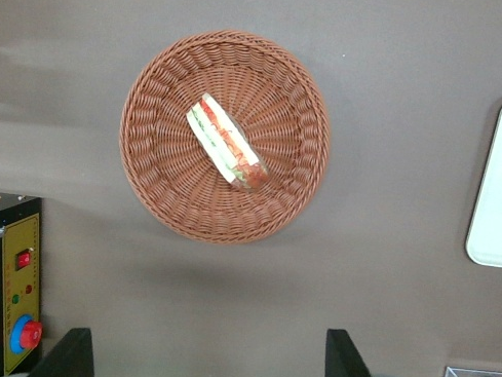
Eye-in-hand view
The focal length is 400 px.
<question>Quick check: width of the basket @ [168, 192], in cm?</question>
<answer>28.9 cm.</answer>
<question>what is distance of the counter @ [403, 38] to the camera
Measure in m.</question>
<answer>0.572 m.</answer>
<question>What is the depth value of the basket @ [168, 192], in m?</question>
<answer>0.605 m.</answer>
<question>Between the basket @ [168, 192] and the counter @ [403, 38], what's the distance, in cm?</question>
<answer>41.1 cm.</answer>
